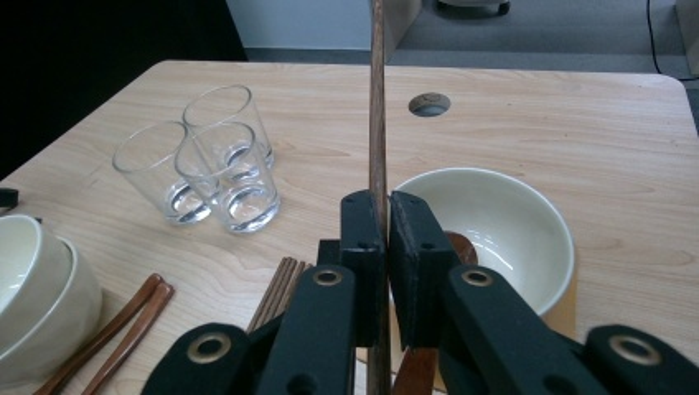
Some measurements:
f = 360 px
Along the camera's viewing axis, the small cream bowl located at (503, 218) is ten inches out.
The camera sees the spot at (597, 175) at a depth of twelve inches.
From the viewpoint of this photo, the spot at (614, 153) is thirteen inches away.
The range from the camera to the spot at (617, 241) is eleven inches.
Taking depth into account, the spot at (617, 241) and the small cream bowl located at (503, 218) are four inches apart.
